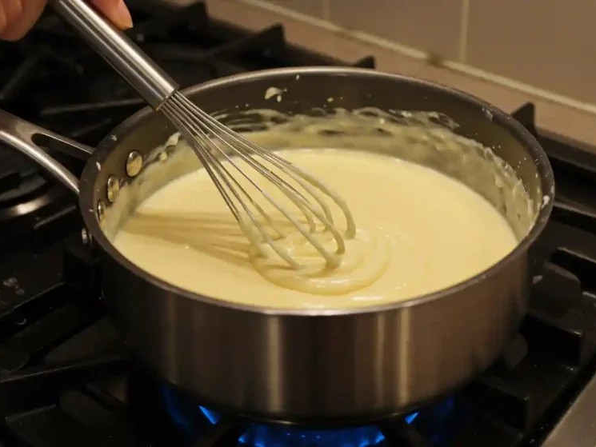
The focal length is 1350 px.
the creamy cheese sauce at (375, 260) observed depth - 62.0 cm
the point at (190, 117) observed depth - 60.6 cm
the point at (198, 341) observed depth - 50.7 cm
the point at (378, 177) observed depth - 71.4 cm
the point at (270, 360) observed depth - 50.1 cm
